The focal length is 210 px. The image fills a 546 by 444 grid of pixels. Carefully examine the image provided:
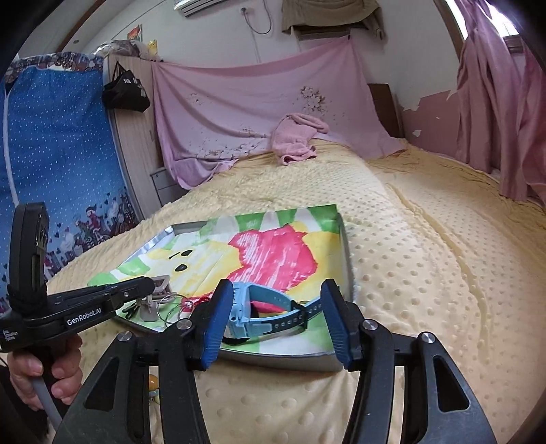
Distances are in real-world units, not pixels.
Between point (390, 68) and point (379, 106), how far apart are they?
39.7 centimetres

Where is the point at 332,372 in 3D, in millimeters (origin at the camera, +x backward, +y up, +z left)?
(-131, -110, -45)

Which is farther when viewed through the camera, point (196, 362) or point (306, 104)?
point (306, 104)

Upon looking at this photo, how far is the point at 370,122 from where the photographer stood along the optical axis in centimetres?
126.9

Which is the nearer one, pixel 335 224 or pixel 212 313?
pixel 212 313

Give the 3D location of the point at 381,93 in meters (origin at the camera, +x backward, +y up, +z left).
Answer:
(-1.203, 1.049, -0.818)

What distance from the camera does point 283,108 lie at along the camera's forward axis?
136.0cm

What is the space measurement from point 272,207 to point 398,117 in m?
1.508

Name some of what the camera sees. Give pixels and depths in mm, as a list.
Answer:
- bedspread (426, 256): 230 mm

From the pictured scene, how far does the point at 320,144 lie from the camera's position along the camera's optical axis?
3.414ft

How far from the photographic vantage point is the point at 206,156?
124.7 centimetres

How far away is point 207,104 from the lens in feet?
4.464

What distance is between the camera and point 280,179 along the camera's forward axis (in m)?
0.723

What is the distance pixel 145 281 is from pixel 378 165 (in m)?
1.056

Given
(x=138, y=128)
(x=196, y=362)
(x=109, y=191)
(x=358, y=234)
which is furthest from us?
(x=138, y=128)

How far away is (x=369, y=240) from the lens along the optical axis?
10.98 inches

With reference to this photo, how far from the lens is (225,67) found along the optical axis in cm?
129.2

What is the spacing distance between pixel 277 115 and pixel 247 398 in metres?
1.566
